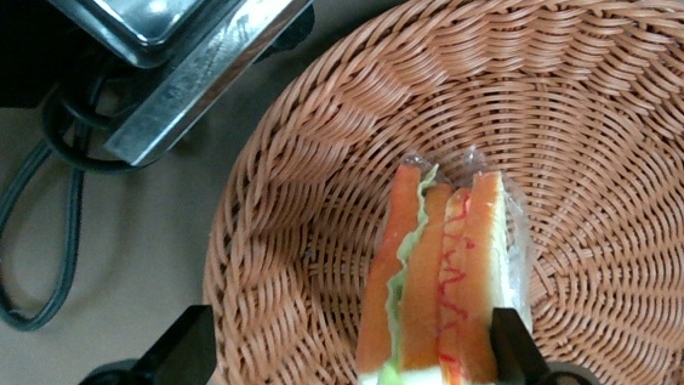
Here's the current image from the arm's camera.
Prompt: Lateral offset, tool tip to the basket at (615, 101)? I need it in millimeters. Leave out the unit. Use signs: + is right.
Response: +130

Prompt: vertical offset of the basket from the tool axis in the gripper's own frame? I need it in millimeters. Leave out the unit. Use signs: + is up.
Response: +71

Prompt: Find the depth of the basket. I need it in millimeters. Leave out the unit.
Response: 245

